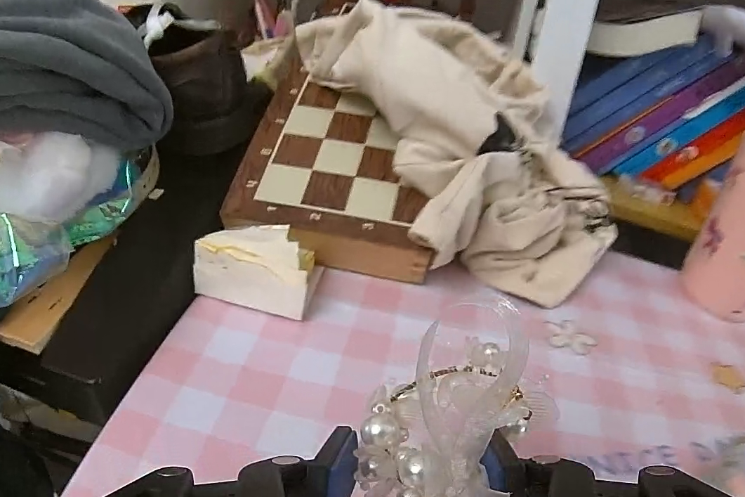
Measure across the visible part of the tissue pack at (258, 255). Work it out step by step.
Actual size ≈ 5.4 cm
Edge pixels: (244, 307), (267, 225)
Size in pixels = √((267 − 244)² + (307 − 225)²) = 85 px
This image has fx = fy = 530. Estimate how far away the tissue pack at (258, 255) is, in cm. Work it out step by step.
Distance from the camera = focal length × actual size / size in pixels = 530 × 5.4 / 85 = 33.7 cm
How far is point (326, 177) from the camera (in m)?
0.356
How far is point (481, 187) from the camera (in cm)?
34.0
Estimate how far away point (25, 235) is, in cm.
19.4
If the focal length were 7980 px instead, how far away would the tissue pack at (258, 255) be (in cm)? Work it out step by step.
Distance from the camera = focal length × actual size / size in pixels = 7980 × 5.4 / 85 = 507.0 cm
